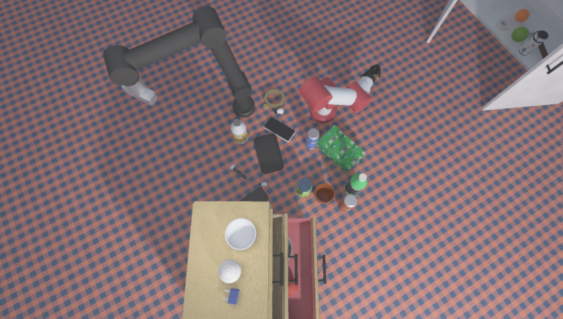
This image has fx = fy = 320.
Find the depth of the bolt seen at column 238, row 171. About 1.43 m.
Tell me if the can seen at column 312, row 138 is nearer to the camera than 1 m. no
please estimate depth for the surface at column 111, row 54 The surface at column 111, row 54 sits about 0.97 m away.
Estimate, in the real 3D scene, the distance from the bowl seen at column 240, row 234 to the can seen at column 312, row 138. Around 0.56 m.
